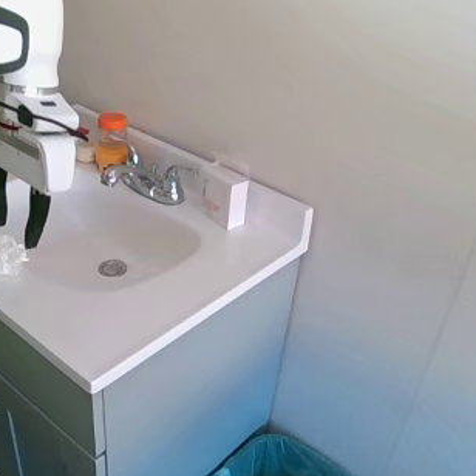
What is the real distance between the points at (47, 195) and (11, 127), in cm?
9.8
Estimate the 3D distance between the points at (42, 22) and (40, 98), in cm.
9.0
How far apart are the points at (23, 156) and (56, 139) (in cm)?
6.4
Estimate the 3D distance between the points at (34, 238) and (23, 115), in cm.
17.7
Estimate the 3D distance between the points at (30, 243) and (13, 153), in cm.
12.4
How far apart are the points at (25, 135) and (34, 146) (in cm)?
1.9
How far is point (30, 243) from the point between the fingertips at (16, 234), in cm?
4.8
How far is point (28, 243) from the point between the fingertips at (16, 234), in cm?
4.8
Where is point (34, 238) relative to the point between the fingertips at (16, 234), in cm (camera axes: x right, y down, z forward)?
3.5, 0.9, -3.4
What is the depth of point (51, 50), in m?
0.755
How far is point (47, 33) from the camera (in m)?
0.740
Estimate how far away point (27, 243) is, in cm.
84.4
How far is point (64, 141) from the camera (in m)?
0.766
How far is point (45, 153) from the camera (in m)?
0.750
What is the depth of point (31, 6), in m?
0.717
